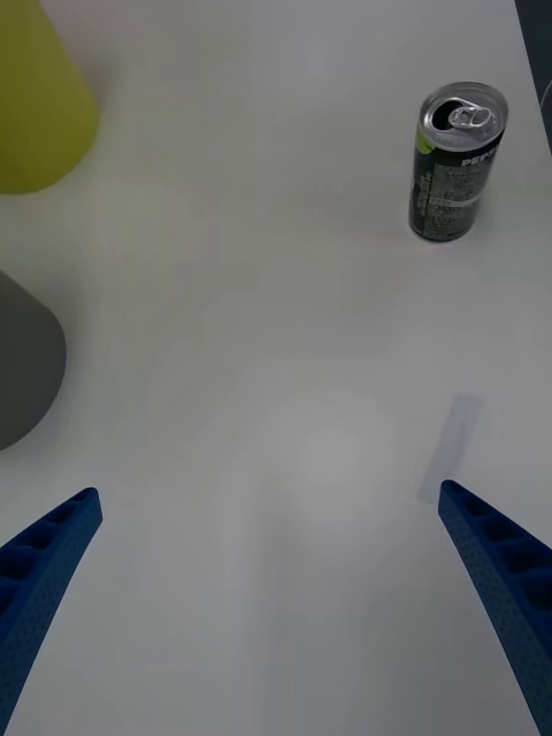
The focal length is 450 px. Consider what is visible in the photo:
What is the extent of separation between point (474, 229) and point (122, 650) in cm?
41.4

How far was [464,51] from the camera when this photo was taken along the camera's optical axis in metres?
0.415

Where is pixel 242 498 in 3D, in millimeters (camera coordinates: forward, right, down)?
(335, -24, 95)

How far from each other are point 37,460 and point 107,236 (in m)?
0.219

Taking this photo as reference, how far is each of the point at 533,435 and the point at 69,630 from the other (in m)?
0.360

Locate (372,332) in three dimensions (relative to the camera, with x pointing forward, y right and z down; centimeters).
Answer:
(35.2, 7.6, -2.9)

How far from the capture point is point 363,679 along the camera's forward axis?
284 millimetres

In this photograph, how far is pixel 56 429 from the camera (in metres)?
0.386

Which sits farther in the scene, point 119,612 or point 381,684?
point 119,612

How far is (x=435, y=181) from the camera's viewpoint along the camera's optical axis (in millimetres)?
300

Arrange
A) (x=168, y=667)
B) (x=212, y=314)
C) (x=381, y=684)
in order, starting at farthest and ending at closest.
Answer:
(x=212, y=314), (x=168, y=667), (x=381, y=684)

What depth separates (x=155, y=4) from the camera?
1.735 feet

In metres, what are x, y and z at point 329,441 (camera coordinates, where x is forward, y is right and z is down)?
(0.334, 0.040, 0.052)

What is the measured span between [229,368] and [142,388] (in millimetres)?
78

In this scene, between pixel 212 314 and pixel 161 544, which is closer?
pixel 161 544

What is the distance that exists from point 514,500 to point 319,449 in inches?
5.26

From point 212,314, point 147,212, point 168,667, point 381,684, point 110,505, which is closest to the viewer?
point 381,684

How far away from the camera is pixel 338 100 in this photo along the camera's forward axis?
0.429 meters

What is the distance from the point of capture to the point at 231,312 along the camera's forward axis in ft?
1.260

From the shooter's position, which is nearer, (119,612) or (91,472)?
(119,612)

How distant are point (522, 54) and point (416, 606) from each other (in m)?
0.468

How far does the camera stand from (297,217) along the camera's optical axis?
0.399 meters

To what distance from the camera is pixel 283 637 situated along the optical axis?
30.1cm
